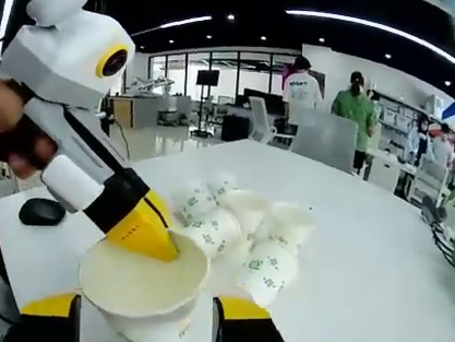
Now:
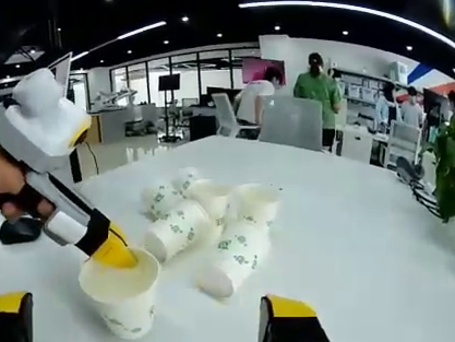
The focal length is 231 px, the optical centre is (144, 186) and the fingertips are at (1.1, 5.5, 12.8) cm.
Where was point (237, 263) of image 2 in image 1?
[265, 287]
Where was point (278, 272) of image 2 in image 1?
[299, 299]
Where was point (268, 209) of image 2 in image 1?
[300, 232]
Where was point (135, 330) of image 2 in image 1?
out of view
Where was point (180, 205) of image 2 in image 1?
[214, 214]
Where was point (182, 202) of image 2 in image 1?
[216, 210]
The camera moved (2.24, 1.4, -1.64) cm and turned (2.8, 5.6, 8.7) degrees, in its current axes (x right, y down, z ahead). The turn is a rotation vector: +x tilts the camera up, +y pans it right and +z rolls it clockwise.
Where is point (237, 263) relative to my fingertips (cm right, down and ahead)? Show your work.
Same point in image 1: (265, 287)
Lens distortion: too large to triangulate
Depth by eye: about 23.3 cm
Right of the camera: about 10.5 cm
Down from the camera: about 8.7 cm
Offset = (right, down, depth) - fingertips = (10.5, 8.7, 23.3) - (1.1, 5.5, 12.8) = (9.4, 3.2, 10.5) cm
Between the fingers? no
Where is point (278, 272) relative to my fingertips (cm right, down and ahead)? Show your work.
Same point in image 1: (299, 299)
Lens distortion: too large to triangulate
Depth by eye: about 26.8 cm
Right of the camera: about 18.9 cm
Down from the camera: about 12.1 cm
Offset = (right, down, depth) - fingertips = (18.9, 12.1, 26.8) - (1.1, 5.5, 12.8) = (17.8, 6.6, 14.0) cm
Between the fingers? no
